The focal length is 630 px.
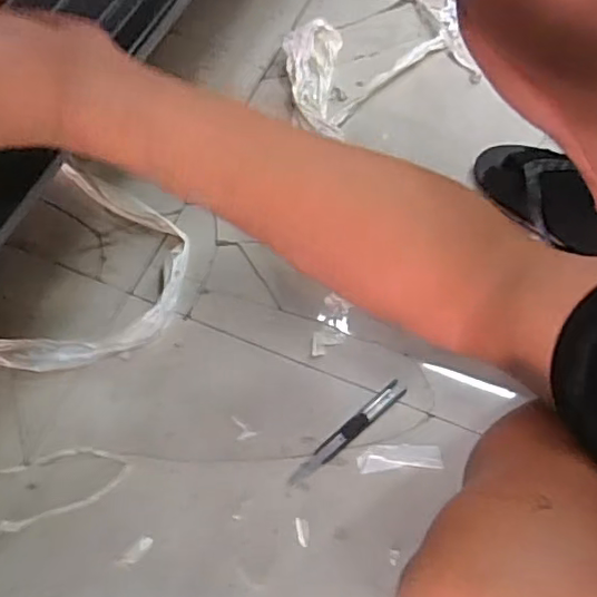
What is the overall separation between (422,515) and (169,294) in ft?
1.18

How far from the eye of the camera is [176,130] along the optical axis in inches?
11.22

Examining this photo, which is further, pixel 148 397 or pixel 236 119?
pixel 148 397

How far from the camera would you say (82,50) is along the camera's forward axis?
26.8 centimetres

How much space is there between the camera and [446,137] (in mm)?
820

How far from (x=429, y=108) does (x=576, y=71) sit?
37.6cm

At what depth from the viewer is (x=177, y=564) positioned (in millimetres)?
605

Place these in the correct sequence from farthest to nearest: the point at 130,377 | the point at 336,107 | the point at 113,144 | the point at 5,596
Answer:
the point at 336,107
the point at 130,377
the point at 5,596
the point at 113,144

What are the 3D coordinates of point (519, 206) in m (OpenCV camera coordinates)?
(0.269, -0.112, 0.767)

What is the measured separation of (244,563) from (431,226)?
42.4cm

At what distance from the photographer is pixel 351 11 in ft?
3.12

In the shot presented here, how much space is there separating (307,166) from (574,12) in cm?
26.9

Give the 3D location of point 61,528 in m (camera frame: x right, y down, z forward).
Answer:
(-0.232, 0.226, 0.619)

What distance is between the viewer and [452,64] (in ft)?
2.94

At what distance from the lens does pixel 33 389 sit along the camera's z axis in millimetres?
680

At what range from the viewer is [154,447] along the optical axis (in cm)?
65.5

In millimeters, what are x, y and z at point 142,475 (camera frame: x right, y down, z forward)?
(-159, 180, 642)

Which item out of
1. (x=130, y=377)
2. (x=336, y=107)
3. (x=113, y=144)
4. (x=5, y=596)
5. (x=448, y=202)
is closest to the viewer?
(x=113, y=144)

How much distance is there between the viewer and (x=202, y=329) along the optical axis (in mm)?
719

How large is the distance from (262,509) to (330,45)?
616 millimetres

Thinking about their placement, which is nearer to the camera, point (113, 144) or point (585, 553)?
point (585, 553)

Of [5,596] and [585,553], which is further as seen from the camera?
[5,596]

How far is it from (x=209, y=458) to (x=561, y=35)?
0.49 meters
